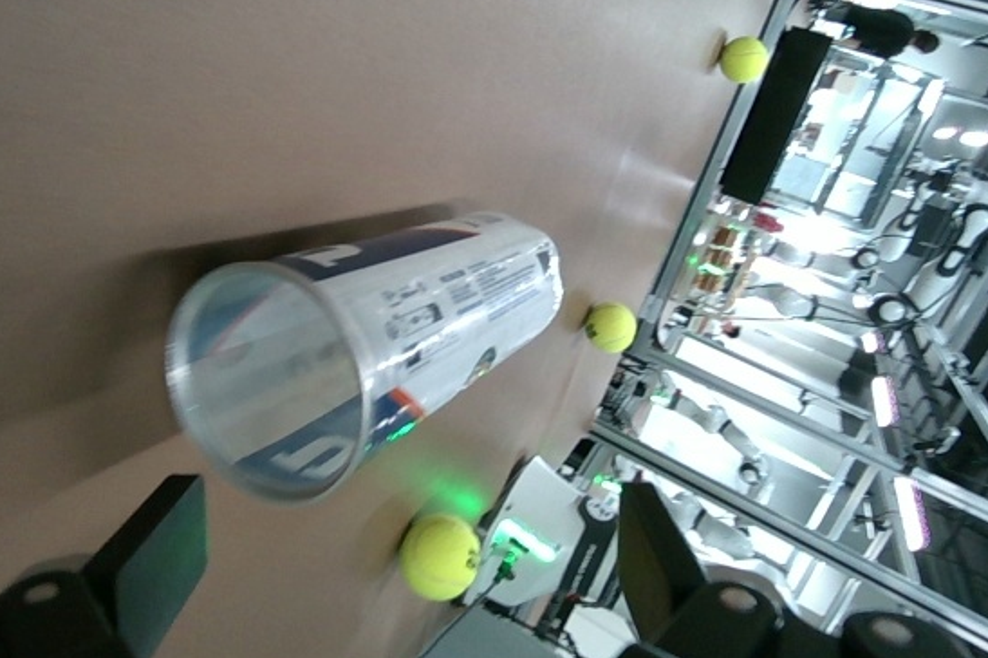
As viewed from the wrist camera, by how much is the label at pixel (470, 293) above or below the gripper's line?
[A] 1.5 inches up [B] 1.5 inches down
A
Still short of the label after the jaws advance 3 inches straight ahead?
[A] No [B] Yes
B
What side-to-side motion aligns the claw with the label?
0.6 inches right
